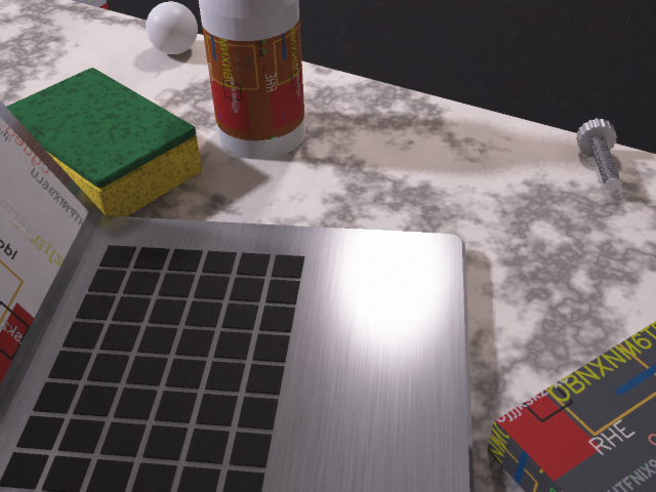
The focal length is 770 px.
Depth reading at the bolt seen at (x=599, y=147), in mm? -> 486
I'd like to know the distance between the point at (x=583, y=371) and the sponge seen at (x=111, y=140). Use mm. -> 300
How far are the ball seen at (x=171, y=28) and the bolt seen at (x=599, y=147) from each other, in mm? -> 324
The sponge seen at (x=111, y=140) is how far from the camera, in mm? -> 469
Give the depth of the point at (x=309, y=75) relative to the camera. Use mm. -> 588
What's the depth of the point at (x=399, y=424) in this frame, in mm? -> 343
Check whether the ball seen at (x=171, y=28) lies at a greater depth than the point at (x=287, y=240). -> Yes
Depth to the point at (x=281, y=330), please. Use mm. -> 384
